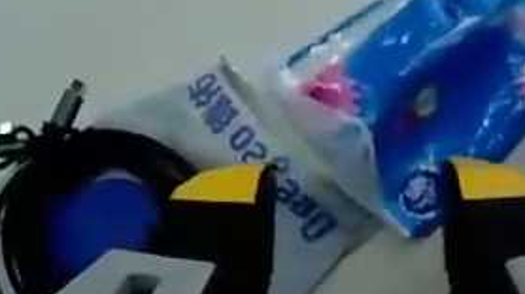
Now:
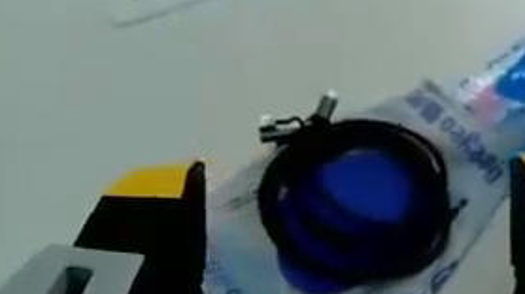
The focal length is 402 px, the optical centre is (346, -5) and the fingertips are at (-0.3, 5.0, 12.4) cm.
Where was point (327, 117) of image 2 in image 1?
[68, 123]
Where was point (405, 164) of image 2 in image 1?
[156, 195]
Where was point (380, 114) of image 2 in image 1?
[145, 115]
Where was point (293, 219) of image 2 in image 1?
[15, 259]
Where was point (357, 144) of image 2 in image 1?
[116, 162]
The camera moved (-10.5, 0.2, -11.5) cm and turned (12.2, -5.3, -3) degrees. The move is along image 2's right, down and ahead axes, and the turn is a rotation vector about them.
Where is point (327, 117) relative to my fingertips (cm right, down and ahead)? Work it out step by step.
Match in image 1: (68, 123)
Lens distortion: too large to triangulate
Depth by eye ≈ 25.3 cm
Right of the camera ≈ -1.3 cm
Down from the camera ≈ 8.0 cm
From the fingertips = (right, down, depth) − fingertips = (-1.3, 8.0, 25.3) − (-0.3, 5.0, 12.4) = (-1.0, 3.0, 12.9) cm
If I closed now, would that point be between the fingertips? no
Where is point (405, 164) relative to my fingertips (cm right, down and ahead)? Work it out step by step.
Match in image 1: (156, 195)
Lens distortion: too large to triangulate
Depth by eye ≈ 23.8 cm
Right of the camera ≈ 3.7 cm
Down from the camera ≈ 10.8 cm
From the fingertips = (right, down, depth) − fingertips = (3.7, 10.8, 23.8) − (-0.3, 5.0, 12.4) = (4.0, 5.8, 11.4) cm
If I closed now, would that point be between the fingertips? no
